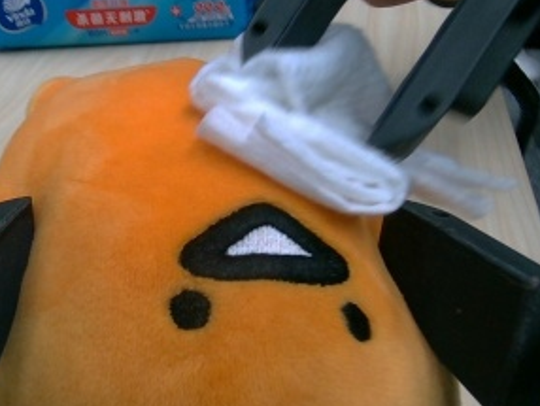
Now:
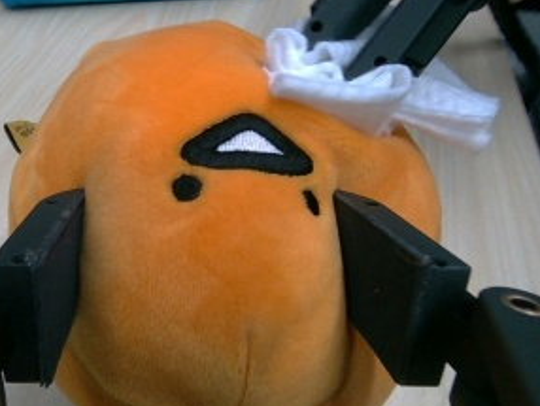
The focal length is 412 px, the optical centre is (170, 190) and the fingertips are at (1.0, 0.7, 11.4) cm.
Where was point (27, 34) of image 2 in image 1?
[10, 76]
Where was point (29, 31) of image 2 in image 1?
[12, 73]
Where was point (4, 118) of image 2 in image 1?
out of view
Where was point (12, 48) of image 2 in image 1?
out of view
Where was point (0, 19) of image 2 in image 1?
out of view
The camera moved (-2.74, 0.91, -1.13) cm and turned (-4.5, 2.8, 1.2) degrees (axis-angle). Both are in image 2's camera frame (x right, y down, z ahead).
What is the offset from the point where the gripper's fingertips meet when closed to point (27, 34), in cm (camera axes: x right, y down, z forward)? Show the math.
Match in image 1: (10, 76)
Lens distortion: small
Without the rotation = (10, 76) rotated by (4.5, -2.8, -1.2) degrees = (-21, 41)
Disparity in x = -21 − 27 = -48 px
Pixels from centre = -21 − 170 = -191 px
Depth = (focal length × move right − pixels from centre × move ahead) ÷ disparity = (412 × (-2.74) − (-191) × (-1.13)) ÷ (-48) = (-1128.88 − 215.83) ÷ (-48) = -1344.71 ÷ (-48) = 28.0 cm
Right of the camera = (x − centre x) × depth ÷ focal length = (27 − 170) × 28.0 ÷ 412 = -9.7 cm
Down from the camera = (y − centre y) × depth ÷ focal length = (34 − 190) × 28.0 ÷ 412 = -10.6 cm
Offset = (right, down, depth) − fingertips = (-9.7, -10.6, 28.0) − (1.0, 0.7, 11.4) = (-10.7, -11.3, 16.6) cm
Between the fingers? no
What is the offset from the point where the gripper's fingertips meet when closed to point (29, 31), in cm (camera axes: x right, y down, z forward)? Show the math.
Match in image 1: (12, 73)
Lens distortion: small
Without the rotation = (12, 73) rotated by (4.5, -2.8, -1.2) degrees = (-19, 38)
Disparity in x = -19 − 29 = -48 px
Pixels from centre = -19 − 170 = -189 px
Depth = (focal length × move right − pixels from centre × move ahead) ÷ disparity = (412 × (-2.74) − (-189) × (-1.13)) ÷ (-48) = (-1128.88 − 213.57) ÷ (-48) = -1342.45 ÷ (-48) = 28.0 cm
Right of the camera = (x − centre x) × depth ÷ focal length = (29 − 170) × 28.0 ÷ 412 = -9.6 cm
Down from the camera = (y − centre y) × depth ÷ focal length = (31 − 190) × 28.0 ÷ 412 = -10.8 cm
Offset = (right, down, depth) − fingertips = (-9.6, -10.8, 28.0) − (1.0, 0.7, 11.4) = (-10.6, -11.5, 16.6) cm
Between the fingers? no
